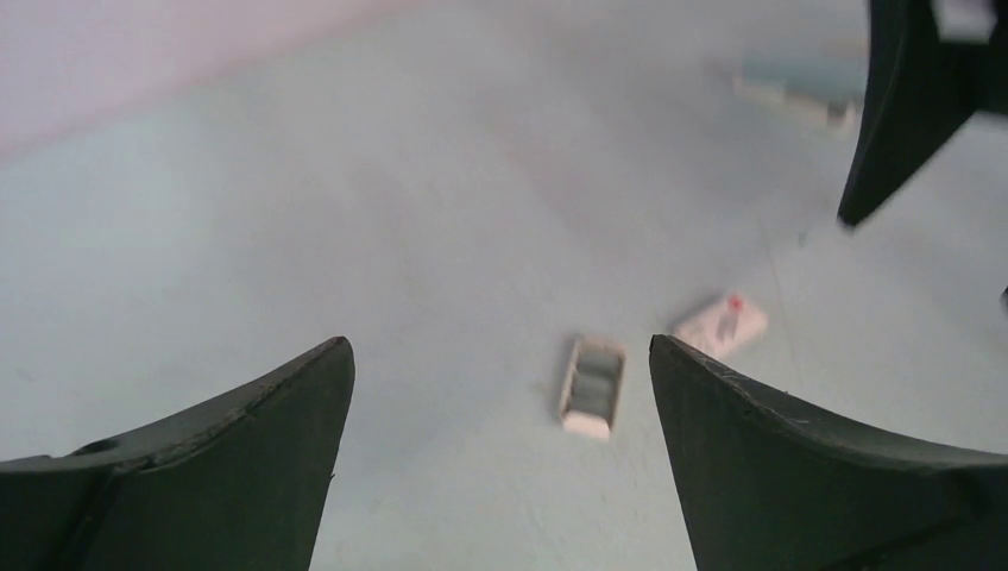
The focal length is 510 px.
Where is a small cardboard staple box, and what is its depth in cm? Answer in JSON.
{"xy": [593, 383], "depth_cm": 33.6}
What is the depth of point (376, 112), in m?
0.470
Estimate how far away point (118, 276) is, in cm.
38.9
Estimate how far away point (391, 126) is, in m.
0.460
